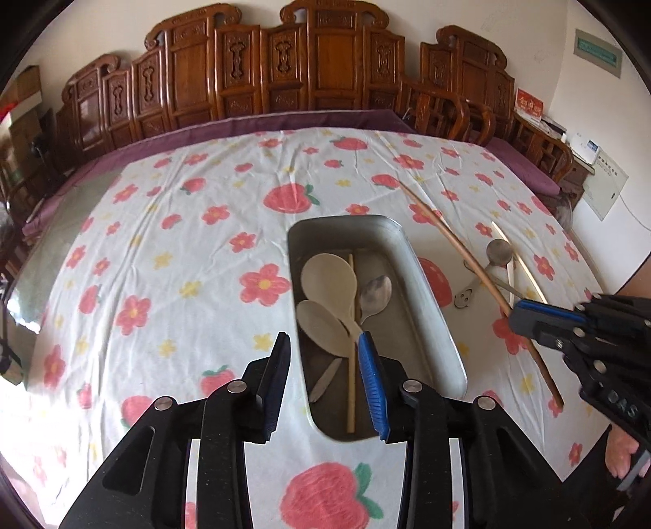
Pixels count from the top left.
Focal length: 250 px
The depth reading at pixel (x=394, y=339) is 0.236 m.
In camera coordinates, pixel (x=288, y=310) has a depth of 0.252 m.
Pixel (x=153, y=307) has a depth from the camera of 0.243 m.
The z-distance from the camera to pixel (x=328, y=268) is 0.249 m.
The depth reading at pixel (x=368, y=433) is 0.181 m.
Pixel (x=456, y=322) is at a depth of 0.249 m.
